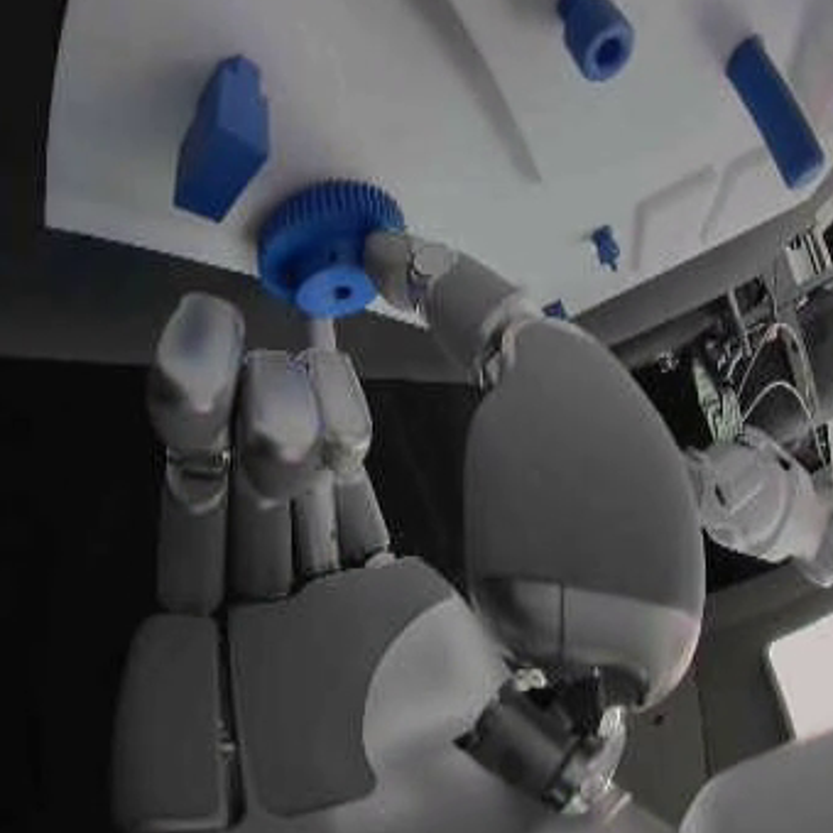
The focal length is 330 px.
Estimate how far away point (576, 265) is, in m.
0.208
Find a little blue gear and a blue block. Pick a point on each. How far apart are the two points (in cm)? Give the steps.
Little blue gear: pixel (312, 248), depth ≈ 11.4 cm
Blue block: pixel (226, 145), depth ≈ 5.3 cm
Gap in the image plane ≈ 0.3 cm
Depth gap = 11.4 − 5.3 = 6.1 cm
Total distance = √(gap in the image plane² + depth gap²) = √(0.3² + 6.1²) = 6.1 cm
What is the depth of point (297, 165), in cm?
9.6
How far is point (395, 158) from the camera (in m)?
0.103
